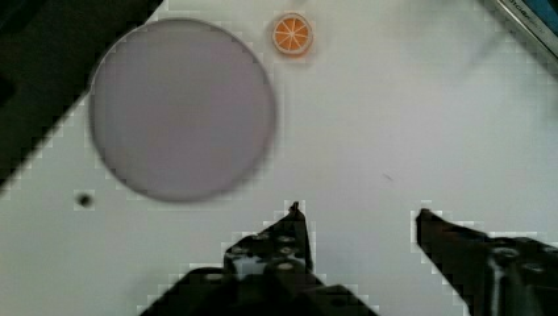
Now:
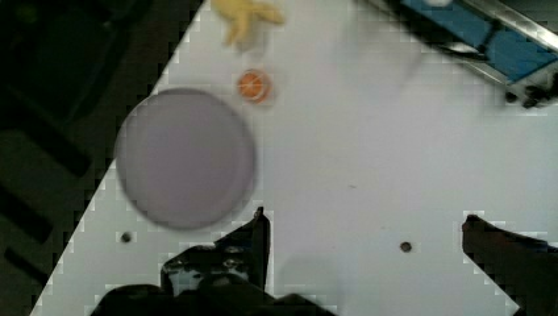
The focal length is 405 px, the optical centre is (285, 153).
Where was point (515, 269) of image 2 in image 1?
on the gripper
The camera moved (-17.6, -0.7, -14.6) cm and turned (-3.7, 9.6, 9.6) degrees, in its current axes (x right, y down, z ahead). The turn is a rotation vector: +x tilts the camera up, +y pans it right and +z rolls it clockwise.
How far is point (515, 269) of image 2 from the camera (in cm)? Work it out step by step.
Same point in image 1: it moves with the camera, so can't triangulate
Estimated depth ≈ 13.8 cm
